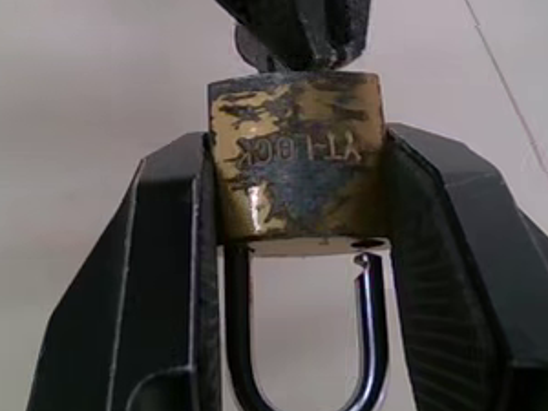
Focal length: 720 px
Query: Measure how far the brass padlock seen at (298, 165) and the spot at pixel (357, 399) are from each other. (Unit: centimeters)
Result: 3 centimeters.
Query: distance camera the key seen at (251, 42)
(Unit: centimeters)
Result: 11 centimeters.
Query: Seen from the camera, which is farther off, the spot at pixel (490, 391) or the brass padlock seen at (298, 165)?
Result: The brass padlock seen at (298, 165).
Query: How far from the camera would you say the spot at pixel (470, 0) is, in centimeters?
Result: 32 centimeters.
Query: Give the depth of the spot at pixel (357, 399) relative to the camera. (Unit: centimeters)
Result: 10 centimeters.
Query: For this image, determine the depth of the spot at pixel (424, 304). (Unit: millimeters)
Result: 79 millimeters.
